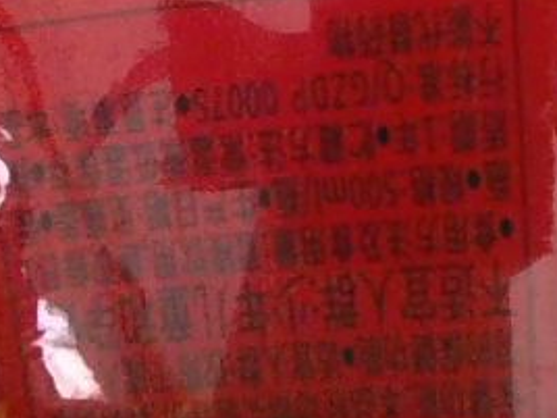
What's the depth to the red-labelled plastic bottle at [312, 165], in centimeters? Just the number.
6
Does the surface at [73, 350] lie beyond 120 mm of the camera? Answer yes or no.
no
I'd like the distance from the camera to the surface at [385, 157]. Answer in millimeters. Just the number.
55
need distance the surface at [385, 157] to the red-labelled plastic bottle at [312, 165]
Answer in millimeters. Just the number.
5
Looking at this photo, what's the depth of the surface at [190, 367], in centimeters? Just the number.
6
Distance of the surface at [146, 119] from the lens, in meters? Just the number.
0.06
